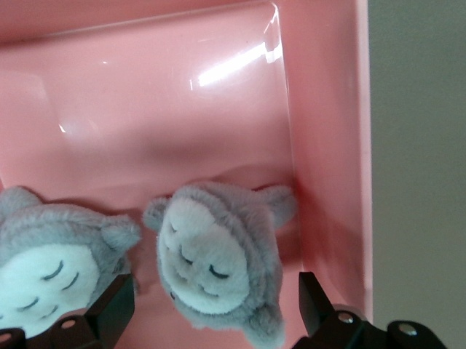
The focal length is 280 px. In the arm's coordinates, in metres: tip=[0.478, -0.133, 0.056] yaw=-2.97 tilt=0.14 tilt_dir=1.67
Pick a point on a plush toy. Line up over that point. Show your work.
Plush toy: pixel (220, 272)
Where the gripper would land: (216, 278)
Error right in the picture ≈ 0.004 m
Error up in the picture ≈ 0.010 m
Picture right, in the arm's axes = (cos(yaw), sin(yaw)) = (cos(-2.97), sin(-2.97)) = (-0.985, -0.171)
Picture up, in the arm's axes = (-sin(yaw), cos(yaw)) = (0.171, -0.985)
Move = error right × picture right + error up × picture up = 0.004 × (-0.985, -0.171) + 0.010 × (0.171, -0.985) = (-0.002, -0.011) m
New position = tip + move = (0.478, -0.133) + (-0.002, -0.011) = (0.476, -0.144) m
Length of the move = √((-0.002)² + (-0.011)²) = 0.011 m
Lined up already (within 0.02 m)? 0.011 < 0.02, so yes
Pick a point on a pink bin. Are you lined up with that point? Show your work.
Pink bin: pixel (135, 99)
Where the gripper would land: (216, 278)
Error right in the picture ≈ -0.056 m
Error up in the picture ≈ 0.102 m
Picture right, in the arm's axes = (cos(yaw), sin(yaw)) = (cos(-2.97), sin(-2.97)) = (-0.985, -0.171)
Picture up, in the arm's axes = (-sin(yaw), cos(yaw)) = (0.171, -0.985)
Move = error right × picture right + error up × picture up = -0.056 × (-0.985, -0.171) + 0.102 × (0.171, -0.985) = (0.073, -0.091) m
New position = tip + move = (0.478, -0.133) + (0.073, -0.091) = (0.551, -0.224) m
Length of the move = √(0.073² + (-0.091)²) = 0.117 m
Lined up (within 0.02 m)? 0.117 ≥ 0.02, so no
